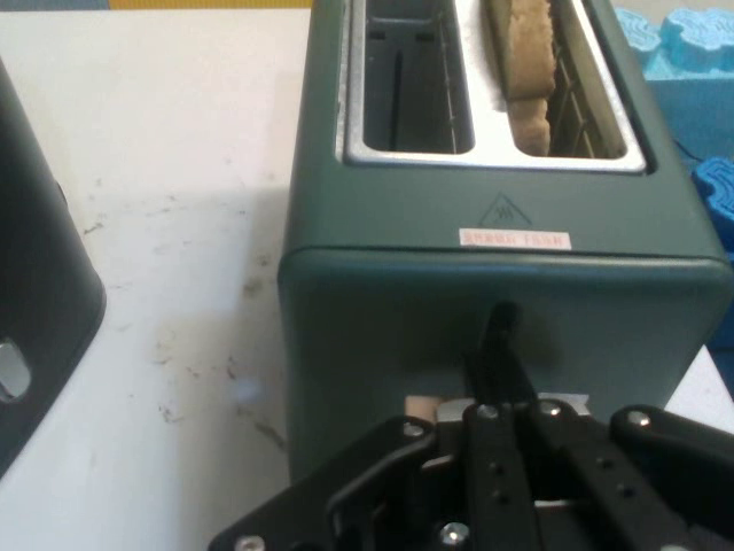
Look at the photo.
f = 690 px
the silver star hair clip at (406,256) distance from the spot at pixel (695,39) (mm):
Not in this picture
